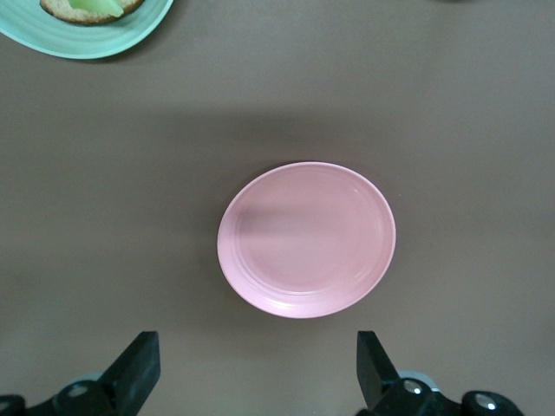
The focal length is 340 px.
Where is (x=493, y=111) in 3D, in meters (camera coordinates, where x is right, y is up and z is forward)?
(0.224, 0.105, 0.349)

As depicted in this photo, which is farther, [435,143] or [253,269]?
[253,269]

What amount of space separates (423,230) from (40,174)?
1.408ft

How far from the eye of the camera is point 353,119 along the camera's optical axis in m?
0.344

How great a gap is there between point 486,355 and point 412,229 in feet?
0.853

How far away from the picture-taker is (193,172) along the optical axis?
356 mm

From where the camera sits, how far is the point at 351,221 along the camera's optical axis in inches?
15.27

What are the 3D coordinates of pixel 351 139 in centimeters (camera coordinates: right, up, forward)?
(7.5, 7.6, 35.2)

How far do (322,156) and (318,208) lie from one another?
0.059 metres

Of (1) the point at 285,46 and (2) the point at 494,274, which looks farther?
(2) the point at 494,274

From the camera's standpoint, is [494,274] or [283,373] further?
[283,373]

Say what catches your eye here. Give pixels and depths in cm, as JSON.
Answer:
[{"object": "pink plate", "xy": [305, 239], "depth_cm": 39.6}]

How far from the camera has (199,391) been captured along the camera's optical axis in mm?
486

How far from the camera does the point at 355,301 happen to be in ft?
1.344

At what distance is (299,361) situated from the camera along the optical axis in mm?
475

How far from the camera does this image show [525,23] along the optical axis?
318 mm

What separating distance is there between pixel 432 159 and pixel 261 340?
12.33 inches

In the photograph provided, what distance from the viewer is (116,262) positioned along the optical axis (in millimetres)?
393
